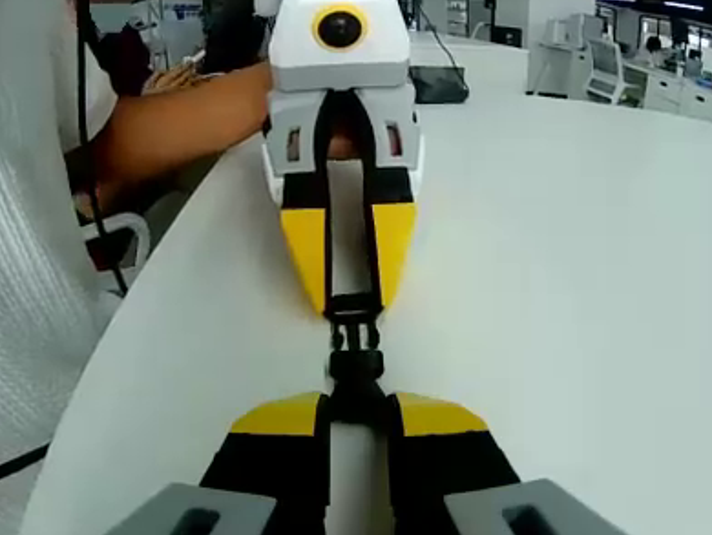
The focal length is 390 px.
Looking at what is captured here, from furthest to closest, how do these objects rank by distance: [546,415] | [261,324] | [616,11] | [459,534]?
1. [616,11]
2. [261,324]
3. [546,415]
4. [459,534]

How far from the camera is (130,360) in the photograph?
0.150 meters

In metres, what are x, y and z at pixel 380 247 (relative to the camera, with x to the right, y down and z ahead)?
(0.011, -0.009, 0.172)

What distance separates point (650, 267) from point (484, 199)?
0.418 ft

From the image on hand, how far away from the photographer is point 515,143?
0.371 m

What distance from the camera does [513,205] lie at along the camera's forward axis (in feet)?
0.839

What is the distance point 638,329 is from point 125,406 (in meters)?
0.231

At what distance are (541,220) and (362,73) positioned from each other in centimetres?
15.0

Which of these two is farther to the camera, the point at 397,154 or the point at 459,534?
the point at 397,154

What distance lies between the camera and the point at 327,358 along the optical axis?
0.506 ft

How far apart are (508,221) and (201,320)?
192 mm

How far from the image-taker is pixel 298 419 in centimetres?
9.8

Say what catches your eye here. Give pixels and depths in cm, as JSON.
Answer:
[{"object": "white table", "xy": [656, 305], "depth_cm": 16.1}, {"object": "small black plastic buckle", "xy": [355, 342], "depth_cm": 16.0}]

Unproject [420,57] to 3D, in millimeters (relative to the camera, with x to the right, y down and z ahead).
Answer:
(334, -1072, 1760)

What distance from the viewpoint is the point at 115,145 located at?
1.041 feet

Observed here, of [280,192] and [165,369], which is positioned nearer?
[165,369]

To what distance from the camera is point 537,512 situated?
5.3cm

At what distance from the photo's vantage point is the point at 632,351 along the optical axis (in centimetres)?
14.1
